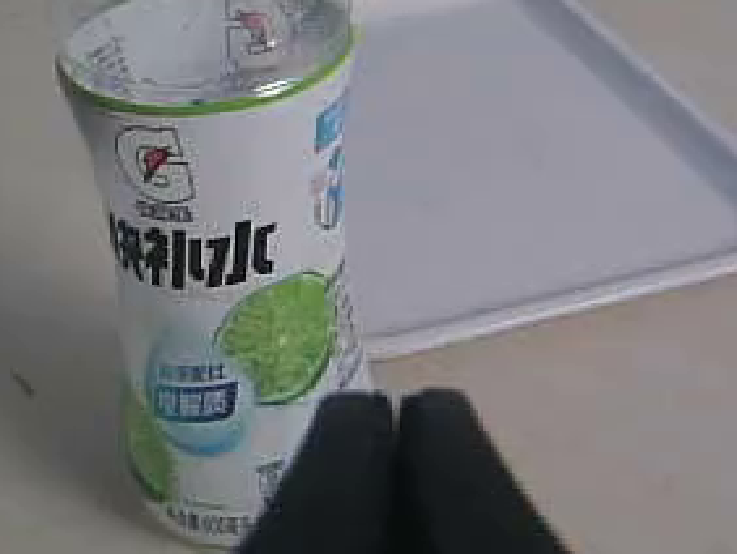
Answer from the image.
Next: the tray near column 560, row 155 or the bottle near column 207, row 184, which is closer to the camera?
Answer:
the bottle
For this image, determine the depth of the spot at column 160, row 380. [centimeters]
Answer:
31.8cm
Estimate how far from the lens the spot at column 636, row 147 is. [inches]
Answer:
19.0in
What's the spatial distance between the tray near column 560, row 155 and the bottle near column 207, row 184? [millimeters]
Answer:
234mm
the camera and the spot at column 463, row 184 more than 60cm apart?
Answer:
no
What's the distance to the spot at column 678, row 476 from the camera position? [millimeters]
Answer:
360mm
